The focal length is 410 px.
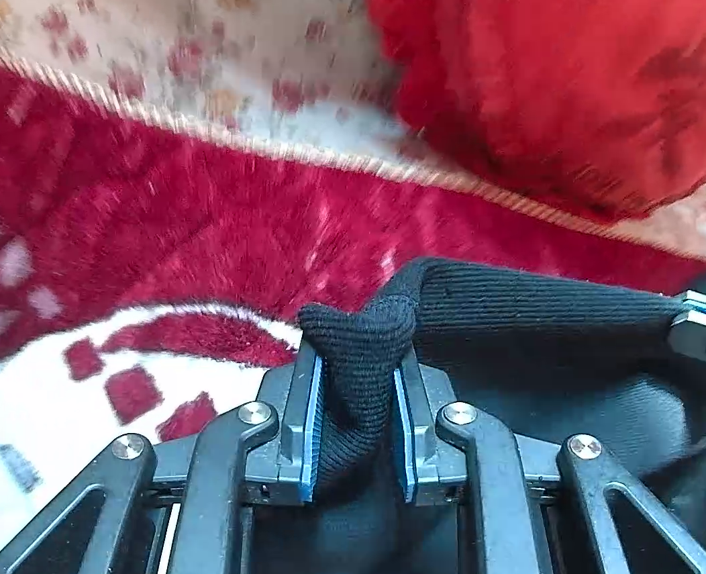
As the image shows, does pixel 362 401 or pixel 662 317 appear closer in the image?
pixel 362 401

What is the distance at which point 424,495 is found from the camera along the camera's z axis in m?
0.071

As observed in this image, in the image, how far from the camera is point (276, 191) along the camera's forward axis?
198 mm

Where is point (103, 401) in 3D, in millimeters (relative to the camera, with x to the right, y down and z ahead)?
(-101, 49, 142)

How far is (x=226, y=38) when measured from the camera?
23.1cm

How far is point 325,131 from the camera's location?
0.871 feet

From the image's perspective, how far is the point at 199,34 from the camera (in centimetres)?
22.4

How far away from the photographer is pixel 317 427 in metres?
0.087

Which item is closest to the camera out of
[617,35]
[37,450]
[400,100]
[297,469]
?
[297,469]

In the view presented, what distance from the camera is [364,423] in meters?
0.104

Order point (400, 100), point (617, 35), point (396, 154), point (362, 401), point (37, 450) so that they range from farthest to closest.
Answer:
point (396, 154) > point (400, 100) > point (617, 35) > point (37, 450) > point (362, 401)

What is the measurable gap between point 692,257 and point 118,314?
45.4 cm

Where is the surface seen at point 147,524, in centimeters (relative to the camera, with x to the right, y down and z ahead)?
(-3.8, 4.6, 6.1)

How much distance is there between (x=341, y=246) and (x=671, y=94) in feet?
0.765

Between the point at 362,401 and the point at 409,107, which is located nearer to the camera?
the point at 362,401

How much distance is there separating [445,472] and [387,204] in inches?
6.28

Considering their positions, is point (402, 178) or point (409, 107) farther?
point (409, 107)

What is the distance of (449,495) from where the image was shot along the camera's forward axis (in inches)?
2.82

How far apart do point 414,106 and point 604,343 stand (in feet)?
0.608

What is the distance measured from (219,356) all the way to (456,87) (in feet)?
0.617

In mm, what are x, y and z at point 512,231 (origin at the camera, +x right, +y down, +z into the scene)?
(94, -31, 228)

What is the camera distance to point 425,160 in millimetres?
268

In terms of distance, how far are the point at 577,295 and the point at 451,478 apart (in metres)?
0.092
